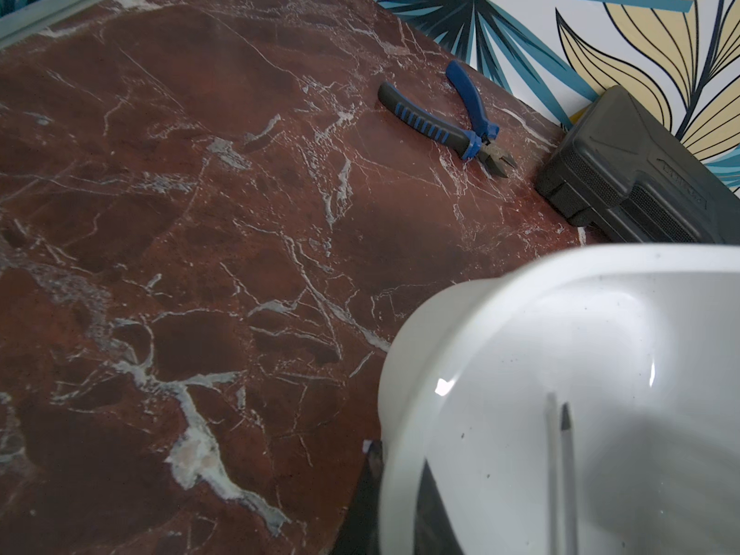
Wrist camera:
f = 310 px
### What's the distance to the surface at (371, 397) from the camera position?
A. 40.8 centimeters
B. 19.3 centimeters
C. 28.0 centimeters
B. 19.3 centimeters

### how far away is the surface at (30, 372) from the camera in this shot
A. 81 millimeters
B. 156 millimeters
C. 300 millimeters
B. 156 millimeters

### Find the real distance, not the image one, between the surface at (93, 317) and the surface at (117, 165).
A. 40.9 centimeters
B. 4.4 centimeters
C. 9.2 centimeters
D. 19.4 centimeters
C. 9.2 centimeters

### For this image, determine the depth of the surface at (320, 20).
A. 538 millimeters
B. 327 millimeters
B. 327 millimeters

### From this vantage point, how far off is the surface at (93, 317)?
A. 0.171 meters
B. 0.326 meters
A. 0.171 meters

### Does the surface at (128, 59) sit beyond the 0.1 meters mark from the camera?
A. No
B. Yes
B. Yes

